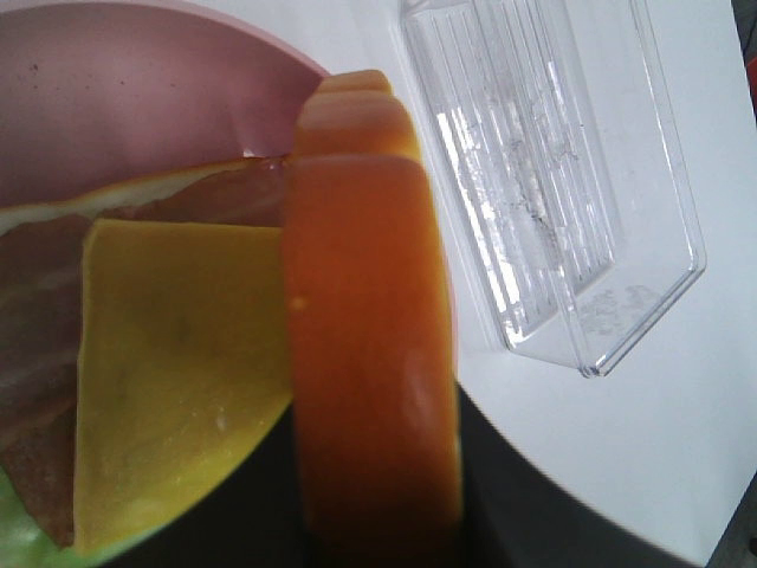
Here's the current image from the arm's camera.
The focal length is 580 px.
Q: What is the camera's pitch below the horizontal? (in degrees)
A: 51
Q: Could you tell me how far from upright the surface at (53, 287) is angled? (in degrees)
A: 75
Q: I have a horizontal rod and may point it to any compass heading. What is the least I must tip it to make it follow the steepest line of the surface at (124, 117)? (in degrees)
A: 12
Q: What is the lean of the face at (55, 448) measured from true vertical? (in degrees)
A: 80
